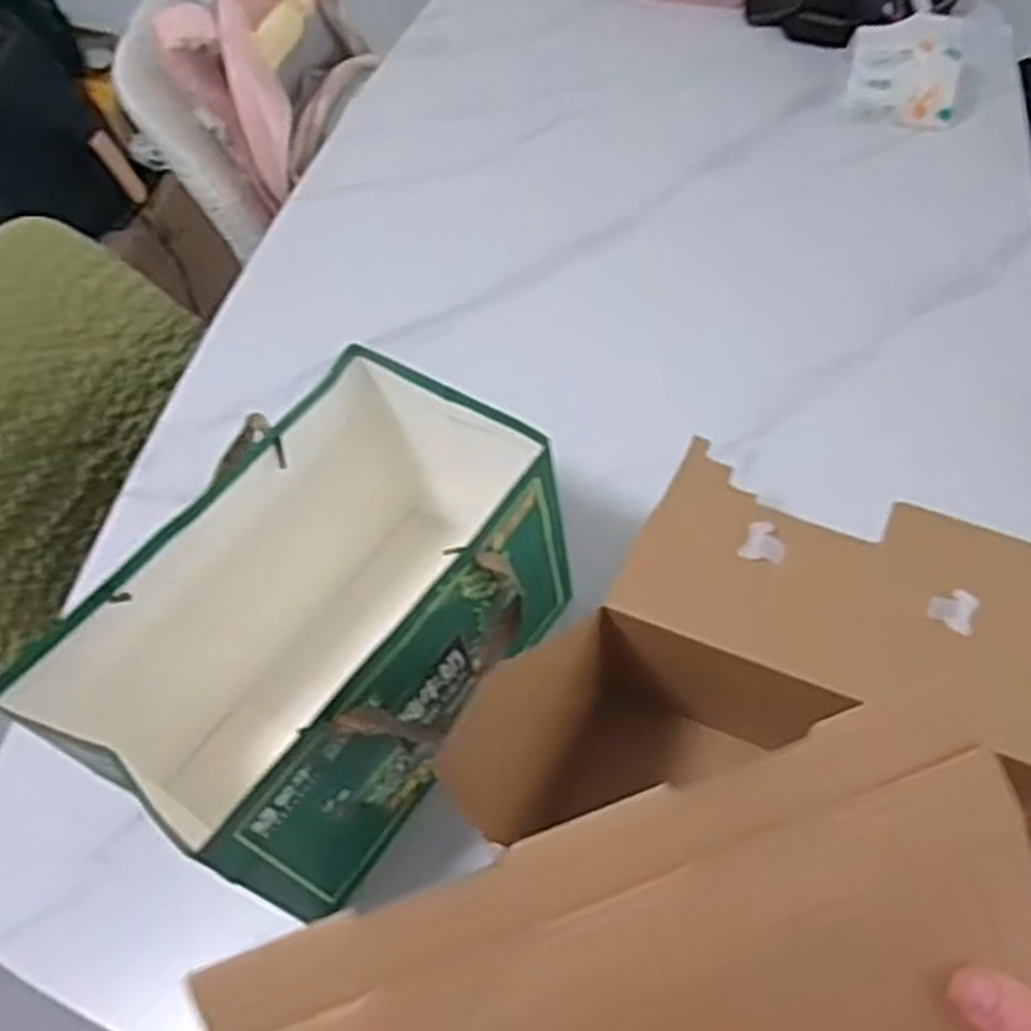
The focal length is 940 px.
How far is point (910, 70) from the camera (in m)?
1.011
